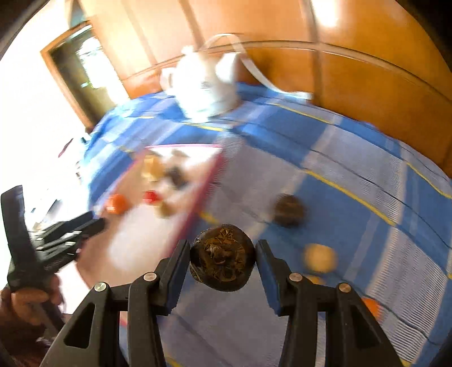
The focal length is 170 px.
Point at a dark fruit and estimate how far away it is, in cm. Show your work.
Pixel: (222, 253)
Endpoints: (193, 243), (252, 270)
Size in pixels = sqrt((252 - 193)**2 + (270 - 243)**2) = 65 px
Real size ~ 4.3 cm
Depth = focal length * real size / size in pixels = 170 * 4.3 / 65 = 11.2 cm
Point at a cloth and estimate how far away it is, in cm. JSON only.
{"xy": [330, 170], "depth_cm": 23.0}
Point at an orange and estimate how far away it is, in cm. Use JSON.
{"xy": [116, 204], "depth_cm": 26.9}
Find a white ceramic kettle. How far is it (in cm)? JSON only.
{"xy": [201, 83], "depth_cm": 32.2}
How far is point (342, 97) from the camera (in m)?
0.282
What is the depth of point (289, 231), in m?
0.199
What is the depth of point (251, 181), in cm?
25.6
